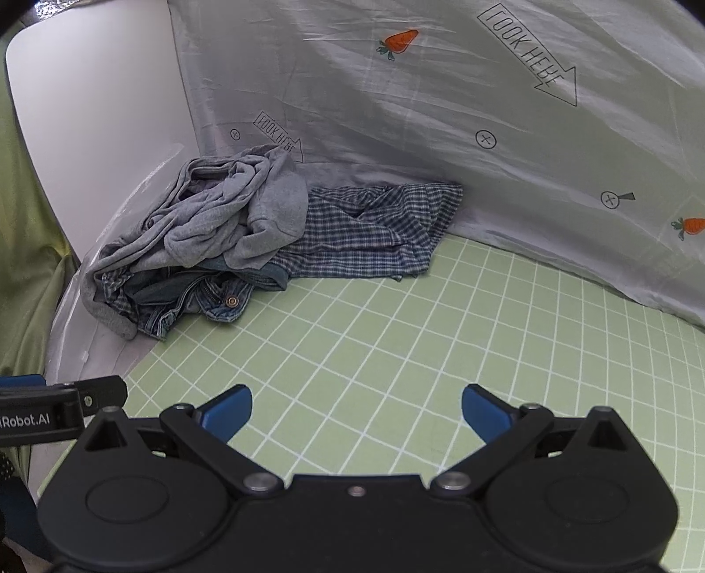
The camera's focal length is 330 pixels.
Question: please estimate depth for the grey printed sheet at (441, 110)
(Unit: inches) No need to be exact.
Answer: about 15 in

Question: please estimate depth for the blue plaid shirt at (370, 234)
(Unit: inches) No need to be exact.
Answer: about 17 in

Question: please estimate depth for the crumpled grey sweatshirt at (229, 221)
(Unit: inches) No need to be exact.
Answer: about 14 in

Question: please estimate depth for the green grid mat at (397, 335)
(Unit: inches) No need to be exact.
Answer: about 14 in

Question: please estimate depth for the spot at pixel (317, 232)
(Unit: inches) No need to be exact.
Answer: about 18 in

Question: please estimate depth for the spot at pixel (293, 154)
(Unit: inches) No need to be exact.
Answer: about 23 in

